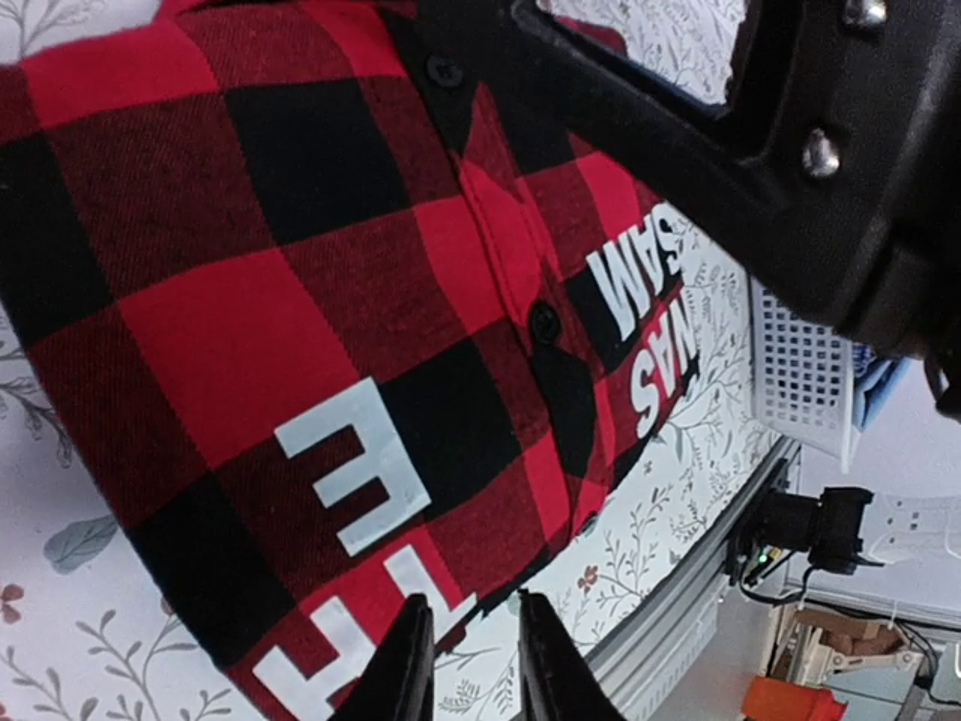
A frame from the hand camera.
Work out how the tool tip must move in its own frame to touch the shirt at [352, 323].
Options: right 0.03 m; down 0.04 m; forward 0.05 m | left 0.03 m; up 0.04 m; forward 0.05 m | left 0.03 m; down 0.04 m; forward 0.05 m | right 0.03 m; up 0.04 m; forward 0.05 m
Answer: left 0.03 m; up 0.04 m; forward 0.05 m
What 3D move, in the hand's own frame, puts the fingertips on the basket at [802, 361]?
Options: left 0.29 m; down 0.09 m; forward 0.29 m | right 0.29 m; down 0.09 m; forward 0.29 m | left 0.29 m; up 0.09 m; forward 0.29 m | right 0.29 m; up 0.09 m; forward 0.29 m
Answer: right 0.29 m; down 0.09 m; forward 0.29 m
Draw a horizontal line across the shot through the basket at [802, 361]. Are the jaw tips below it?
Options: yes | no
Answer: yes
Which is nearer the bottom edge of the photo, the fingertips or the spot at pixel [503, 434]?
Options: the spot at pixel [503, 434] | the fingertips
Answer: the fingertips
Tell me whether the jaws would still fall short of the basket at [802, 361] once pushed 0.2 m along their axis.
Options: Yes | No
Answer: Yes
